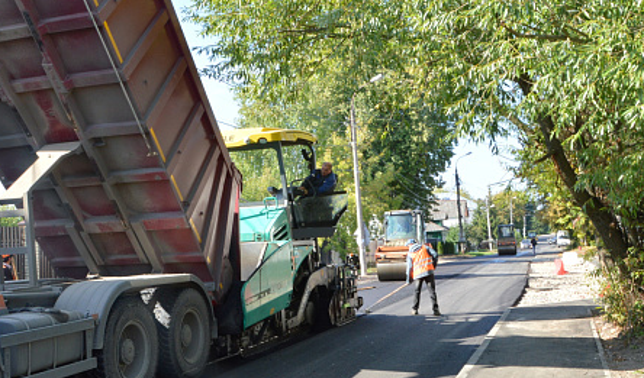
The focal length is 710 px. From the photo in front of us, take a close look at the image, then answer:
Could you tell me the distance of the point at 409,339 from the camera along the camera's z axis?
10937 mm

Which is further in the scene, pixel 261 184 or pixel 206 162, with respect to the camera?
pixel 261 184

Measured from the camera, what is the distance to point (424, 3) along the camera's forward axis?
8.33m

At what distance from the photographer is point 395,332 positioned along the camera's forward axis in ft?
38.6

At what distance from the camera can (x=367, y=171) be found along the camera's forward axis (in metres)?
38.1

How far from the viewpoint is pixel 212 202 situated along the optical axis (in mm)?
8380

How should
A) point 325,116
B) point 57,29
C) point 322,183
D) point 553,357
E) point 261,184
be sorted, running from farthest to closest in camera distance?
point 325,116
point 261,184
point 322,183
point 553,357
point 57,29

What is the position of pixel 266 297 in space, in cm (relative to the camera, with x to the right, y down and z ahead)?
(-74, 145, 937)

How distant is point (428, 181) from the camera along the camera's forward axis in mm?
45359

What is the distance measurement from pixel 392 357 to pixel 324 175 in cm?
352

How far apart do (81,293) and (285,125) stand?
26.7m

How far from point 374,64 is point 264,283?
12.5ft

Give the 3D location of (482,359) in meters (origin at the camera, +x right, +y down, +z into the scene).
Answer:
(1.99, 2.13, 8.77)

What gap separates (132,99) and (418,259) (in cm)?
880

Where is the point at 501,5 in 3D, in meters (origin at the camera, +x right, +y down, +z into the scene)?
(1.77, -1.82, 7.05)

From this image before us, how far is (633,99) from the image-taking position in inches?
258

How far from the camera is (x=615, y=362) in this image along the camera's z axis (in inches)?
336

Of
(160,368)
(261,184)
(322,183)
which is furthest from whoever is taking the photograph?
(261,184)

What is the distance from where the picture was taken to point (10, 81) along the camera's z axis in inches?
263

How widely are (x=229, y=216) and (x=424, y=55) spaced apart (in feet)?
11.0

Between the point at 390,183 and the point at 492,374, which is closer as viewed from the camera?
the point at 492,374

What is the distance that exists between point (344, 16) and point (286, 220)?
314 cm

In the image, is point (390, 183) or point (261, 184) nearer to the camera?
point (261, 184)
